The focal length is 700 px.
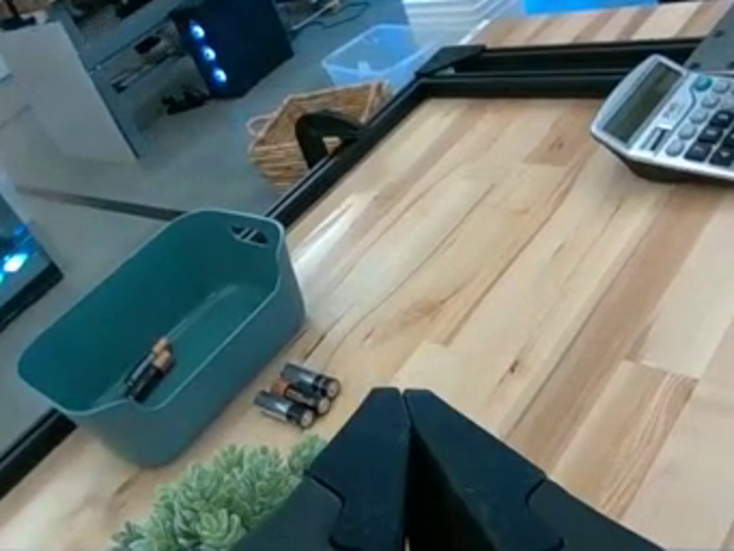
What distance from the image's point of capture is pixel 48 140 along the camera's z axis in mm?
4453

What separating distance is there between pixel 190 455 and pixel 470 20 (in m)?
2.447

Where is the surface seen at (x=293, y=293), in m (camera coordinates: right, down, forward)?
(-0.056, 0.014, 0.526)

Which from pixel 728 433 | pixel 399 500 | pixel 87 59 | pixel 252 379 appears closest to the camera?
pixel 399 500

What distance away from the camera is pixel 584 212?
1.766 feet

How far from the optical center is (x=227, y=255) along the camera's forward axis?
597 mm

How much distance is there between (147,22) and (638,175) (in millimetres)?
3526

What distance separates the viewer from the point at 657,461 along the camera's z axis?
1.176 ft

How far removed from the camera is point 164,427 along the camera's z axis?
46.2cm

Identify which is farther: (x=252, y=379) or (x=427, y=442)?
(x=252, y=379)

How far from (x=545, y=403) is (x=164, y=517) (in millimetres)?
241

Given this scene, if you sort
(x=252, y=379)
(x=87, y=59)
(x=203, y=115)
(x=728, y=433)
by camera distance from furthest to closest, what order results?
(x=203, y=115) > (x=87, y=59) > (x=252, y=379) > (x=728, y=433)

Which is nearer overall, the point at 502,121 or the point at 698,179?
the point at 698,179

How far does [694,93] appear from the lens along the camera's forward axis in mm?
560

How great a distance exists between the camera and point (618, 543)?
0.202 ft

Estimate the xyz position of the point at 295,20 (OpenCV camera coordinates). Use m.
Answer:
(-0.457, -1.607, 4.464)

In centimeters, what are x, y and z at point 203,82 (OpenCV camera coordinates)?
(-92.7, -108.0, 393.6)

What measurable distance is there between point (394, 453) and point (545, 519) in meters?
0.021

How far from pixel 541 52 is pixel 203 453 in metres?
0.540

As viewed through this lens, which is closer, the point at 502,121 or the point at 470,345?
the point at 470,345

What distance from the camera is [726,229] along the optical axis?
47.2 centimetres

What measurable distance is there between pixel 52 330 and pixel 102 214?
2925mm

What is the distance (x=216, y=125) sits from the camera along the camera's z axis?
11.793 feet
